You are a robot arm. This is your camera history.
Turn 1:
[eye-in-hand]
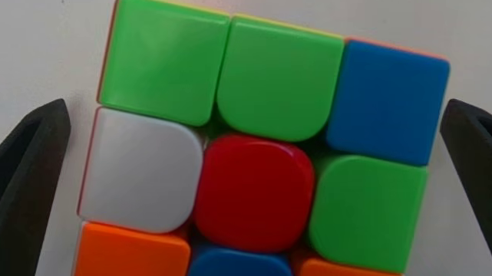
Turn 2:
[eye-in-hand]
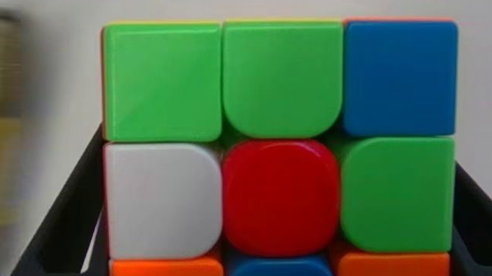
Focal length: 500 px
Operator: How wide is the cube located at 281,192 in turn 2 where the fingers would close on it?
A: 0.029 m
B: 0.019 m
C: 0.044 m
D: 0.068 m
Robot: B
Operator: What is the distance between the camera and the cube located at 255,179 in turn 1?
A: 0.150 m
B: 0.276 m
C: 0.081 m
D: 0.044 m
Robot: C
